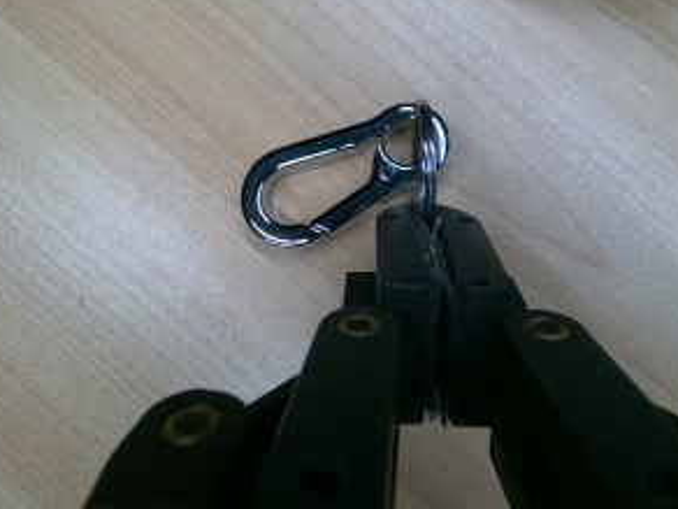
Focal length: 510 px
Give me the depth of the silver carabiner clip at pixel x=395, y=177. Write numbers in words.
eleven centimetres

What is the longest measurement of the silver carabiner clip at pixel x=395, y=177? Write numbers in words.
five centimetres

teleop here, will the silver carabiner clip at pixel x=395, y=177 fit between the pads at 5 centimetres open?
yes

